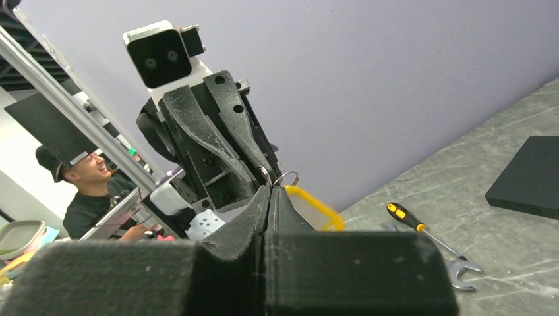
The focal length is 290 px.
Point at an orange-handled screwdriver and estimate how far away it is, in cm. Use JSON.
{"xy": [404, 216], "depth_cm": 56.5}
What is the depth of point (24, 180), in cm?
243.8
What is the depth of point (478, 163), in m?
0.583
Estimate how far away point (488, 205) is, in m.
0.491
